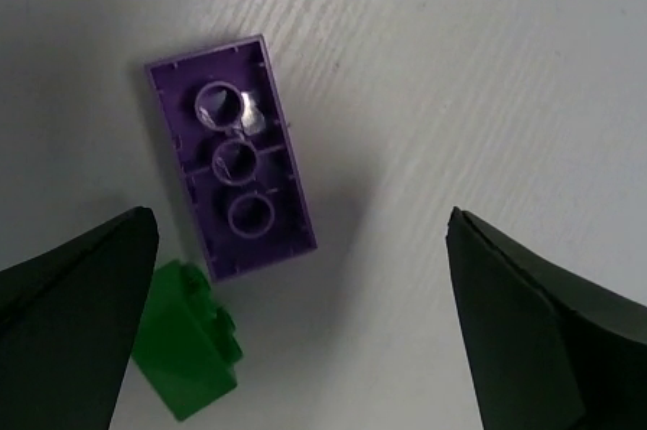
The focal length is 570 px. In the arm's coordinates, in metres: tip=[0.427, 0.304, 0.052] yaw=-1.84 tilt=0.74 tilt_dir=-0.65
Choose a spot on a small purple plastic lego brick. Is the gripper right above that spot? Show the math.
Small purple plastic lego brick: pixel (230, 159)
Spot straight below the gripper: (285, 206)
Offset right in the image ≈ -0.015 m
Offset up in the image ≈ 0.014 m
Image right, in the arm's axes = (cos(yaw), sin(yaw)) = (cos(-1.84), sin(-1.84)) = (-0.266, -0.964)
Image up, in the arm's axes = (-sin(yaw), cos(yaw)) = (0.964, -0.266)
Move = offset right × image right + offset up × image up = -0.015 × (-0.266, -0.964) + 0.014 × (0.964, -0.266) = (0.017, 0.011) m
New position = tip + move = (0.427, 0.304) + (0.017, 0.011) = (0.444, 0.315) m
Length of the move = √(0.017² + 0.011²) = 0.02025 m
Lined up (within 0.02 m)? 0.02025 ≥ 0.02, so no
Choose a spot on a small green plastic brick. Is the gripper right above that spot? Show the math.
Small green plastic brick: pixel (191, 354)
Spot straight below the gripper: (285, 206)
Offset right in the image ≈ -0.029 m
Offset up in the image ≈ -0.037 m
Image right, in the arm's axes = (cos(yaw), sin(yaw)) = (cos(-1.84), sin(-1.84)) = (-0.266, -0.964)
Image up, in the arm's axes = (-sin(yaw), cos(yaw)) = (0.964, -0.266)
Move = offset right × image right + offset up × image up = -0.029 × (-0.266, -0.964) + (-0.037) × (0.964, -0.266) = (-0.028, 0.038) m
New position = tip + move = (0.427, 0.304) + (-0.028, 0.038) = (0.399, 0.342) m
Length of the move = √((-0.028)² + 0.038²) = 0.047 m
Lined up (within 0.02 m)? 0.047 ≥ 0.02, so no
